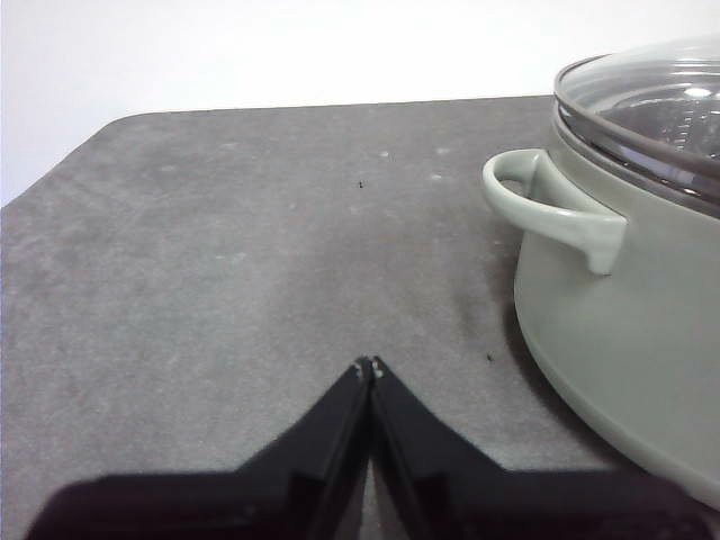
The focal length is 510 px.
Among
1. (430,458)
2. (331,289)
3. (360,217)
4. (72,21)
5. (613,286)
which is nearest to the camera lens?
(430,458)

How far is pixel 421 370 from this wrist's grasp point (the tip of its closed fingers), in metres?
0.16

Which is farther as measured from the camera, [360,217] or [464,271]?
[360,217]

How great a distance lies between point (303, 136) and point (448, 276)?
0.34 metres

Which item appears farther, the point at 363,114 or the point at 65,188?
the point at 363,114

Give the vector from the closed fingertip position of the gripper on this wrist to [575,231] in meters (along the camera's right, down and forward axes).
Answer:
(0.076, -0.041, 0.054)

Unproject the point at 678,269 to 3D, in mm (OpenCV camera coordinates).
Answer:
(104, 0, 173)

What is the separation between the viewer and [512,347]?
0.30m

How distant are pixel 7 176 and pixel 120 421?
706 millimetres

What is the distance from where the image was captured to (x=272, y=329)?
32.6 cm

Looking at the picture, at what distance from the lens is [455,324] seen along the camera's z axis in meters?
0.32

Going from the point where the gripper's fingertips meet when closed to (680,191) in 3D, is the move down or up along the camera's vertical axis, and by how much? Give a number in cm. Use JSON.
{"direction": "up", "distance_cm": 5.3}

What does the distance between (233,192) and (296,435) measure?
441 millimetres

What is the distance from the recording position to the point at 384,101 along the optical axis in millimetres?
736

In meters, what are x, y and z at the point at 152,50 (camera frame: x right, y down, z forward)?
(-0.293, -0.300, 0.697)

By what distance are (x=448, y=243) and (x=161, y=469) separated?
0.834ft

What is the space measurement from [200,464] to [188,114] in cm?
60.6

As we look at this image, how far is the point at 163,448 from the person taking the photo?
0.26 metres

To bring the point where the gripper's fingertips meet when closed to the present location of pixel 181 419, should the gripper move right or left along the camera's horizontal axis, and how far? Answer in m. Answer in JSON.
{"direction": "left", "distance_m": 0.098}

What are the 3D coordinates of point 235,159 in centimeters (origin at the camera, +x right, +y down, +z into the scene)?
(-15.0, -12.6, 57.8)

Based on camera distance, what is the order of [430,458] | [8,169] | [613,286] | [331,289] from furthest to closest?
[8,169]
[331,289]
[613,286]
[430,458]

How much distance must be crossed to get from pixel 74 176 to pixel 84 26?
0.859 ft

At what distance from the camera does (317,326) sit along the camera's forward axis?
1.071ft

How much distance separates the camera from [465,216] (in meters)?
0.44

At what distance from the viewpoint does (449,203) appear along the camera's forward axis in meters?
0.46

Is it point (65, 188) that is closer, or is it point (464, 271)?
point (464, 271)

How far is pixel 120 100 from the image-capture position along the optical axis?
732 millimetres
